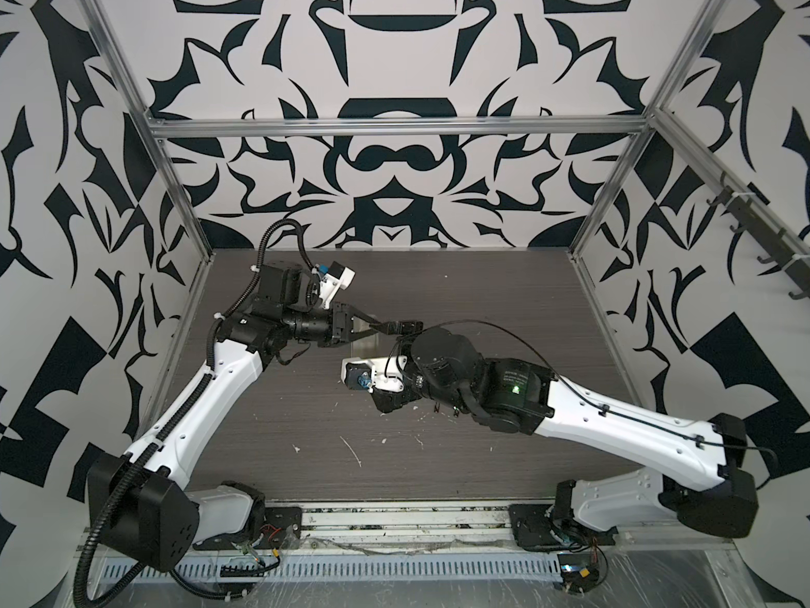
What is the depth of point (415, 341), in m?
0.487
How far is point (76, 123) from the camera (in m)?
0.747
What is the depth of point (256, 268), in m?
0.595
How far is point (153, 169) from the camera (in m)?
1.014
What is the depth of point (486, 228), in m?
1.221
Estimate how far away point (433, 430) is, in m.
0.881
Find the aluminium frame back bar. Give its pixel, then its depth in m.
(390, 128), 0.957 m
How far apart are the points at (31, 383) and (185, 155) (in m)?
0.636
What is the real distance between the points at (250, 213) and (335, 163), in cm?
30.9
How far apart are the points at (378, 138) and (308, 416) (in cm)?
70.1
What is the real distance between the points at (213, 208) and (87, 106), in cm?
40.2
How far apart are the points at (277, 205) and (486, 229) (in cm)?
63.9
